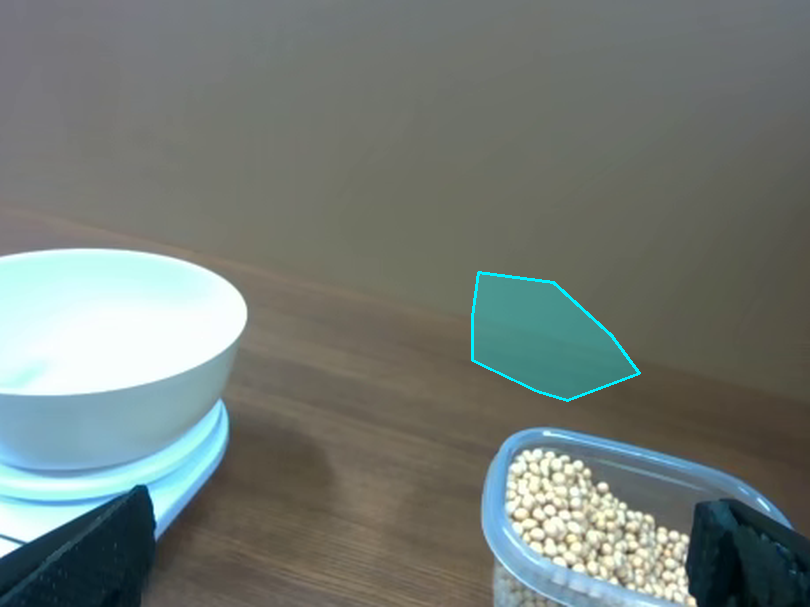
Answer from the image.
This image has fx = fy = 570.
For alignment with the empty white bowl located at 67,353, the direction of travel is left.
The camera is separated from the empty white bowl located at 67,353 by 36.3 centimeters.
